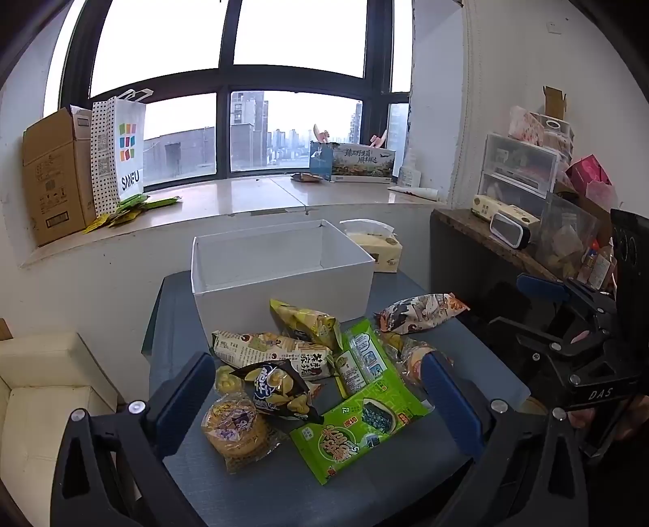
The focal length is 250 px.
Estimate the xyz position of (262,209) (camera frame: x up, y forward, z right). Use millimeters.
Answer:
(174, 584, -141)

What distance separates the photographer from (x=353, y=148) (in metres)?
0.875

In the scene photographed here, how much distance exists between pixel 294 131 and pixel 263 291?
3.197ft

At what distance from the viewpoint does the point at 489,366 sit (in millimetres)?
355

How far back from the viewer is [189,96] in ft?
2.391

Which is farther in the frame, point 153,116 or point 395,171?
point 395,171

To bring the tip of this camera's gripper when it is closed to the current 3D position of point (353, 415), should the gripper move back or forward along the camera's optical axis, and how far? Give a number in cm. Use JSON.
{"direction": "forward", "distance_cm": 12.8}

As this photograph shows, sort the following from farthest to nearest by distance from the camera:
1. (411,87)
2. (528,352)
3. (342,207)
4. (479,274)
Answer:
(479,274)
(411,87)
(342,207)
(528,352)

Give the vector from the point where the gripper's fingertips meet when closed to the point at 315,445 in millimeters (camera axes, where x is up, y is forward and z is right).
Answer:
(-153, 109, -4)

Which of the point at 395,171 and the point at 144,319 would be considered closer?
the point at 144,319

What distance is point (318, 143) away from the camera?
94.0 centimetres

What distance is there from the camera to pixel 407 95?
84.2cm

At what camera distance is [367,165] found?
3.079 ft

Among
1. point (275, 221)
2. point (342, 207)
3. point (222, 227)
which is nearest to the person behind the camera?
point (222, 227)

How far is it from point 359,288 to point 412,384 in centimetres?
18.1

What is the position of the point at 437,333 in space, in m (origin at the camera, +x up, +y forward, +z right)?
(-0.100, 0.430, 0.224)

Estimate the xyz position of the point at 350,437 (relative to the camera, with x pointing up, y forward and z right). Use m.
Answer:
(-0.176, 0.239, 0.034)

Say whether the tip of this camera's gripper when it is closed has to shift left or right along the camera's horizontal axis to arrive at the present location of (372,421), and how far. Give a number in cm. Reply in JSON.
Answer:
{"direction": "right", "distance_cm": 6.0}

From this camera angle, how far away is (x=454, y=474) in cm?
20.7

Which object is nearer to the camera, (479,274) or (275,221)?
(275,221)

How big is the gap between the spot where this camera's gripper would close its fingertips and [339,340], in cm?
19.4

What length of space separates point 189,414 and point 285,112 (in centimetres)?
119.2

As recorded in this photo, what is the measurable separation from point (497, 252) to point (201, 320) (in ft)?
2.407

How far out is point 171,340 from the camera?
37.6 centimetres

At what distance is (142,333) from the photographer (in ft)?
1.931

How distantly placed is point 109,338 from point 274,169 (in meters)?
0.963

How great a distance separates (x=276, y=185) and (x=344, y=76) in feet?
2.264
